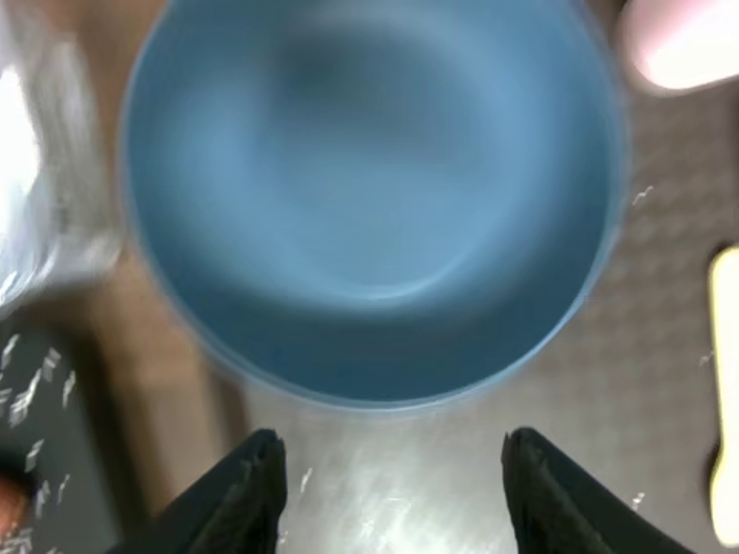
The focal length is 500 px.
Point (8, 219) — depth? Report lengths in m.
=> 0.151
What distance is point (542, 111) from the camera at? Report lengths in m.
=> 0.229
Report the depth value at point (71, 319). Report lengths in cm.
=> 24.6
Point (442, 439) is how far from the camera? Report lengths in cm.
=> 25.6
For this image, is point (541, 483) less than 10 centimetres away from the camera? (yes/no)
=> yes
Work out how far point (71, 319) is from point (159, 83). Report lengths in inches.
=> 4.8
